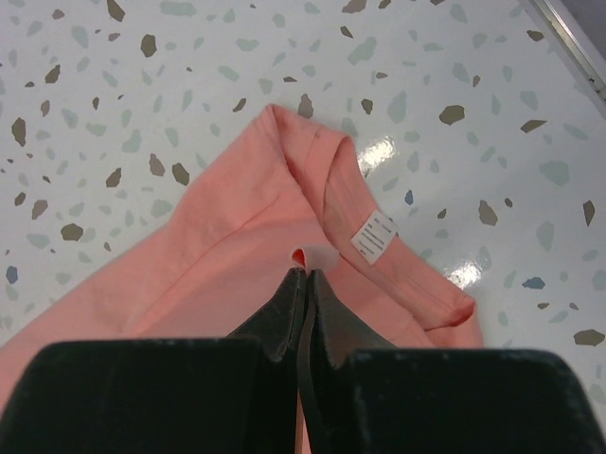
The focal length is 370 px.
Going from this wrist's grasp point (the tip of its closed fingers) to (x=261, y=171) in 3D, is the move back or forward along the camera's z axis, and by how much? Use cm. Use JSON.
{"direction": "forward", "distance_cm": 13.4}

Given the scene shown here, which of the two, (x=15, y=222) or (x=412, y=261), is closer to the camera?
(x=412, y=261)

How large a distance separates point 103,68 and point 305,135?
7.44 inches

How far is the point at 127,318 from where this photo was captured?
11.75 inches

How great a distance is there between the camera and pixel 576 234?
10.81 inches

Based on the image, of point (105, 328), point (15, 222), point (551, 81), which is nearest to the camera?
point (551, 81)

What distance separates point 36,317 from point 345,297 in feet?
0.908

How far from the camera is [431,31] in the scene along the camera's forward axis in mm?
284

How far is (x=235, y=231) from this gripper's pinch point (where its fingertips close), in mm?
154

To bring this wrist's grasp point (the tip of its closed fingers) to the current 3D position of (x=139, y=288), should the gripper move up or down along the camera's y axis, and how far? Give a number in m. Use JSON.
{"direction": "down", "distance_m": 0.027}

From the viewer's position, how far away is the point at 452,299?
0.916 feet

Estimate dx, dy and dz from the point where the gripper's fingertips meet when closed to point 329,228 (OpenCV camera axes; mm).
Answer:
(16, -21, 140)

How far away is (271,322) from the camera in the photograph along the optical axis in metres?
0.090

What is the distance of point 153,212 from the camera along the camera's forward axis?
314 millimetres

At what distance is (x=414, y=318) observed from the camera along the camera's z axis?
0.277m

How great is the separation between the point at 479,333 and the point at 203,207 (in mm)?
228

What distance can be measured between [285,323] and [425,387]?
0.061m

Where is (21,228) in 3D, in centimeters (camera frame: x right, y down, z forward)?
(-25.9, -0.4, 32.9)

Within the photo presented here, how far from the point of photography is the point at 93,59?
318 mm

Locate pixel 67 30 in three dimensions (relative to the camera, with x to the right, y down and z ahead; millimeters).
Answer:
(-211, -176, 320)

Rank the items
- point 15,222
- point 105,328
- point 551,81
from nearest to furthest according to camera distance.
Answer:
point 551,81 → point 105,328 → point 15,222

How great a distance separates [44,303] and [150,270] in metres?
0.118

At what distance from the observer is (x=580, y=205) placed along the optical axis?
0.898 feet

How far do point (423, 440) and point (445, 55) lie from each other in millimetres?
311

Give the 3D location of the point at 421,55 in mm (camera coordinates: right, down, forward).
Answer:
(86, -137, 285)

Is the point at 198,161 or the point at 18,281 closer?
the point at 198,161
